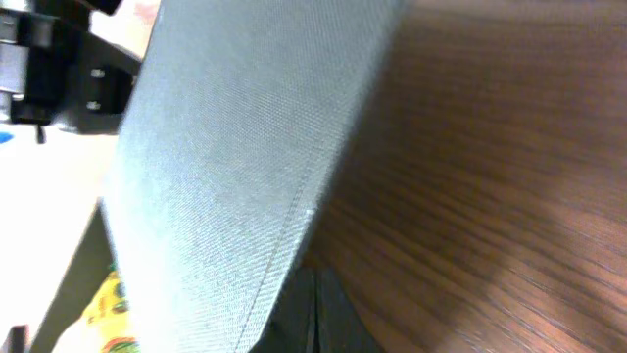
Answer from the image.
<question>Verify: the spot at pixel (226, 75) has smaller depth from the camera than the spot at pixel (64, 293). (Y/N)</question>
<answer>Y</answer>
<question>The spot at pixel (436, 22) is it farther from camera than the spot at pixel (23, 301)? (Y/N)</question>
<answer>N</answer>
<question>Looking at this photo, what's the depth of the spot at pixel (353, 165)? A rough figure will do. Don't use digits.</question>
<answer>eighteen centimetres</answer>
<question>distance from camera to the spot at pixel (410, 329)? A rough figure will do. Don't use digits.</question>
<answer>thirteen centimetres</answer>
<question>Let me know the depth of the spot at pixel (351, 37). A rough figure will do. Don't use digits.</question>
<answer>thirteen centimetres</answer>
